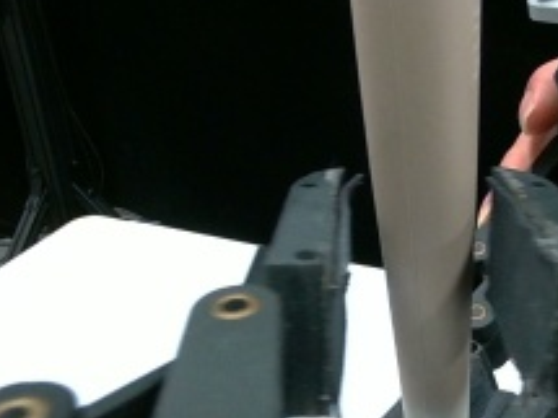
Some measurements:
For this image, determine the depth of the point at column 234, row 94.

Looks like 51.3 in.

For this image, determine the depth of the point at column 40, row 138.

Looks like 56.7 in.

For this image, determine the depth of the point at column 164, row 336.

Looks like 18.8 in.

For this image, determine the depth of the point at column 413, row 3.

Looks like 2.9 in.

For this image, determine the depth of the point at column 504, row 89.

Looks like 41.7 in.

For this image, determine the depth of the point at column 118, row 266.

Looks like 22.3 in.

